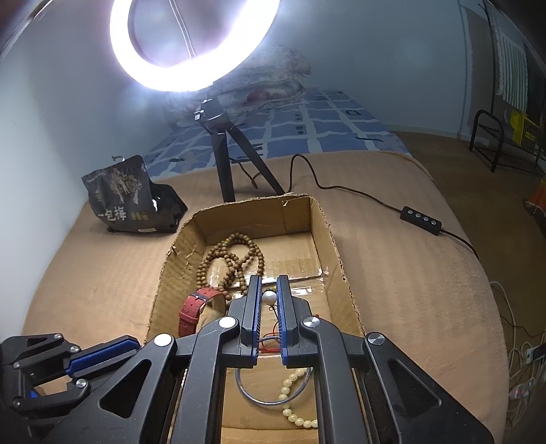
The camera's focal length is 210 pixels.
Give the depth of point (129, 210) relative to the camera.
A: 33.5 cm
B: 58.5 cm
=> A
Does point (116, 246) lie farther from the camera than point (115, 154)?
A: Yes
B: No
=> B
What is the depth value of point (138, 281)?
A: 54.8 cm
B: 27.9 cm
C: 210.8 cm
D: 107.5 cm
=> B
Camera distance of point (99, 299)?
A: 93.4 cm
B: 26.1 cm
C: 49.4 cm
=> B
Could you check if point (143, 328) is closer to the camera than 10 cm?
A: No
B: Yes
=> A
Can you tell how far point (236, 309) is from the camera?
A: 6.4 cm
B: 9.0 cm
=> B
